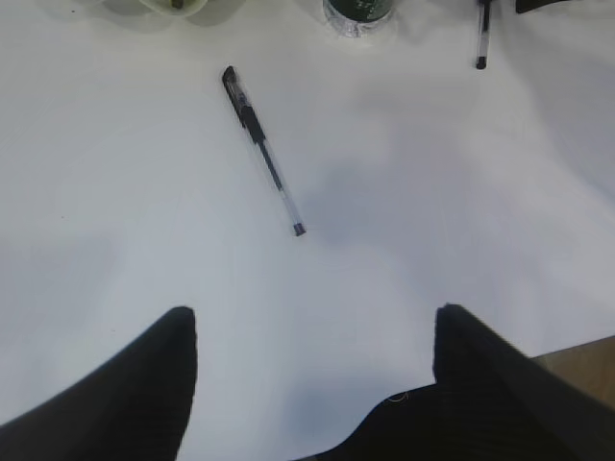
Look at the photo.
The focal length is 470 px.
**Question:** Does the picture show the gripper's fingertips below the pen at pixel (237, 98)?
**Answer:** Yes

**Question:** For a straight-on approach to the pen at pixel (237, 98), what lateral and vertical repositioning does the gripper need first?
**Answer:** Left 2.4 inches; up 0.9 inches

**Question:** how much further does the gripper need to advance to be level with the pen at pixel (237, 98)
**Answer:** About 11.5 inches

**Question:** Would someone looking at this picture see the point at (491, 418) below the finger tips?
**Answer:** Yes

